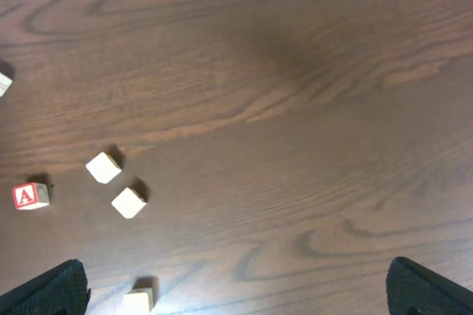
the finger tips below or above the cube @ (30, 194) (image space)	below
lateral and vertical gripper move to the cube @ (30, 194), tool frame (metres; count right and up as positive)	(-0.275, -0.132)
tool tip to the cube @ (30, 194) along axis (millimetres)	291
